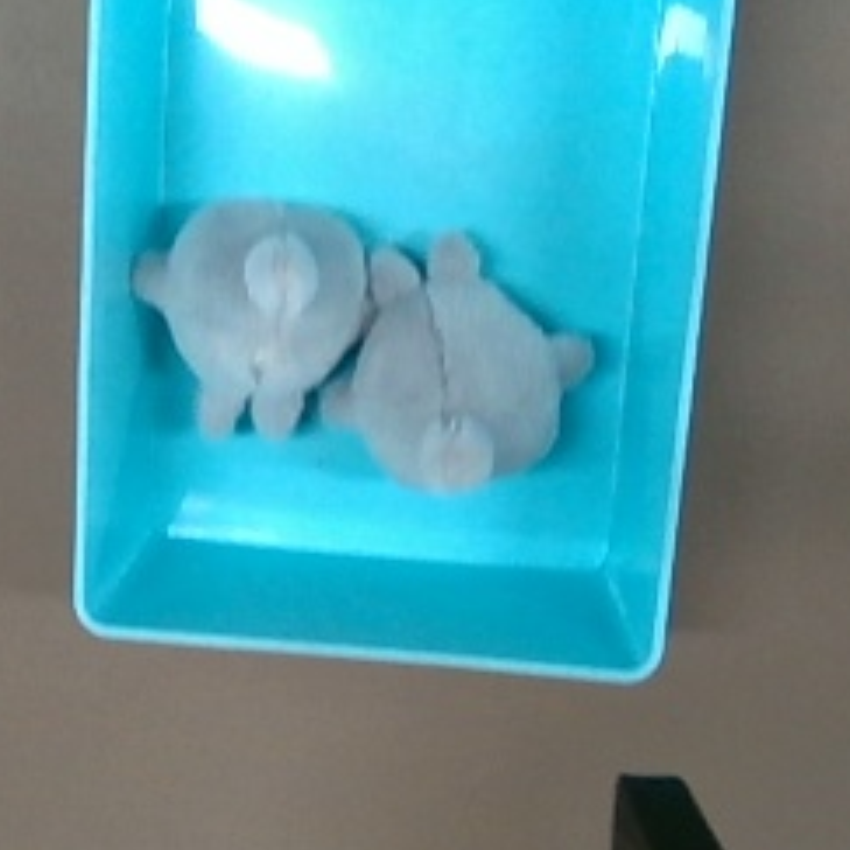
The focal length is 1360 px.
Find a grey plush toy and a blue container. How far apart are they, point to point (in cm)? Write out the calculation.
Grey plush toy: at (452, 390), depth ≈ 57.1 cm
Blue container: at (421, 40), depth ≈ 60.8 cm
Difference across the image ≈ 15.6 cm
Depth difference = 60.8 - 57.1 = 3.7 cm
Distance = √(difference across the image² + depth difference²) = √(15.6² + 3.7²) = 16.0 cm
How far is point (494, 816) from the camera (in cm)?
67.4
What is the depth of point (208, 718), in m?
0.678
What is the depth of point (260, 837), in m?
0.687
